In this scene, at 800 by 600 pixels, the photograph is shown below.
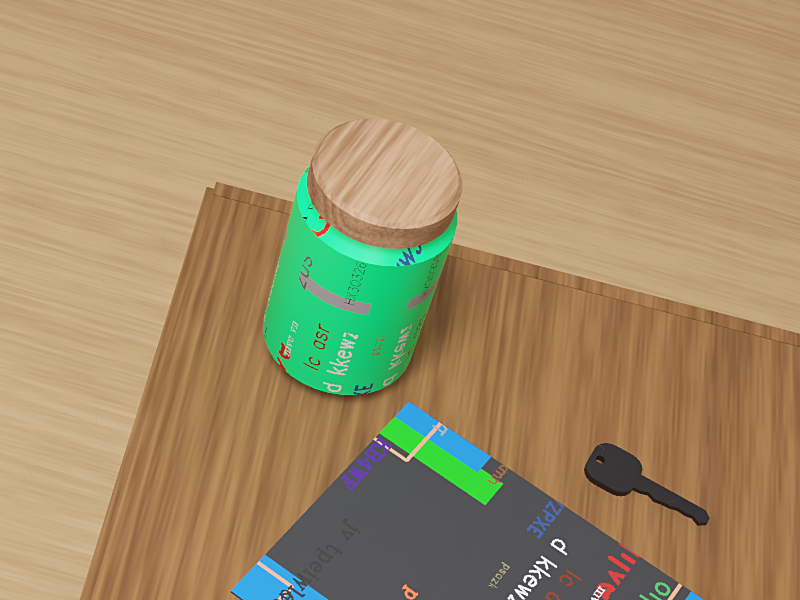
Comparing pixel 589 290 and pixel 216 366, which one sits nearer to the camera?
pixel 216 366

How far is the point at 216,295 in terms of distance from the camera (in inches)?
31.29

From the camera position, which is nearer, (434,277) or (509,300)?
(434,277)

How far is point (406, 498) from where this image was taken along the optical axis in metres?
0.725

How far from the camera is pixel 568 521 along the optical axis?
2.411 ft

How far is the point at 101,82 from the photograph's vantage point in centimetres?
132.3

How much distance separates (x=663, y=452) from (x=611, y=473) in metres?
0.031

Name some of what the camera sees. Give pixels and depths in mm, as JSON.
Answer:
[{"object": "jar", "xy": [362, 256], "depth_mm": 708}]

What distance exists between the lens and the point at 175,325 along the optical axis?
779 millimetres

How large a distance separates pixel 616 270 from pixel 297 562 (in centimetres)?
65.7

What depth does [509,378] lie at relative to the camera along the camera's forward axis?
800 mm

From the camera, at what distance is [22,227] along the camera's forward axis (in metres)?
1.216

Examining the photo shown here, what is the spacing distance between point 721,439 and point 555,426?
74 mm

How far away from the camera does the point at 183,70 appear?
1350 mm

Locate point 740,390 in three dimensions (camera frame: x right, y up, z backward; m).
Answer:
(0.150, -0.040, -0.826)

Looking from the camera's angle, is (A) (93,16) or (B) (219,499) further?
(A) (93,16)

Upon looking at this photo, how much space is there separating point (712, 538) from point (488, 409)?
10.6 centimetres

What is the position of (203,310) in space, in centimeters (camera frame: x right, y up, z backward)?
(-8.2, -0.4, -78.8)
